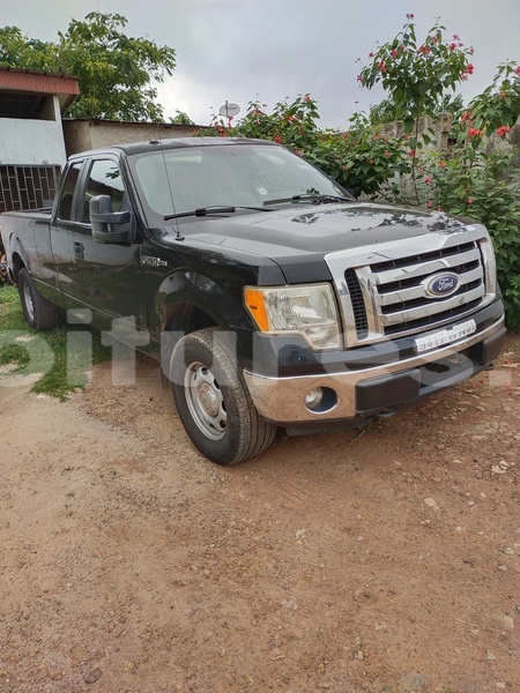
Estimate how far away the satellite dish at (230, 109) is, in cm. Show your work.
Endpoints: (219, 107), (238, 113)
Real size: about 25.2 cm
Apparent size = sqrt((238 - 219)^2 + (113 - 107)^2) = 20 px
Focal length: about 540 px
Distance = focal length * real size / apparent size = 540 * 25.2 / 20 = 680.4 cm
